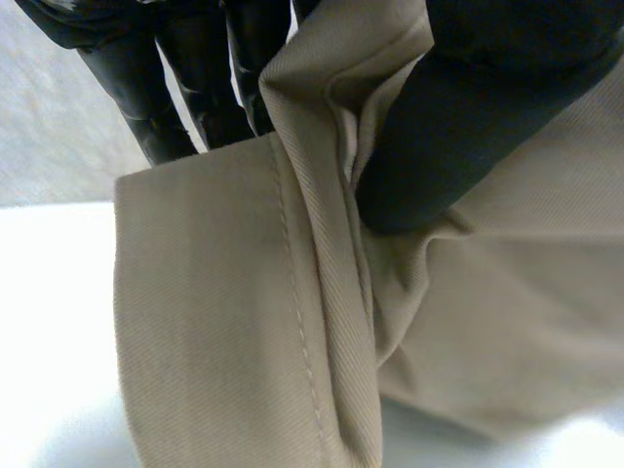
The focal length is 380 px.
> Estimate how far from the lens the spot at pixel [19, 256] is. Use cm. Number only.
38.2
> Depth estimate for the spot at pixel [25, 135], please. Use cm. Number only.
52.6
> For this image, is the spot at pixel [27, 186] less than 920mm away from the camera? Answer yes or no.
yes
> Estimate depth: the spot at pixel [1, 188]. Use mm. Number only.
529
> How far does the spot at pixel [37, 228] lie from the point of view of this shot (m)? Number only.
0.460
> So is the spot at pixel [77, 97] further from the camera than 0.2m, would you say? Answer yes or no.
yes
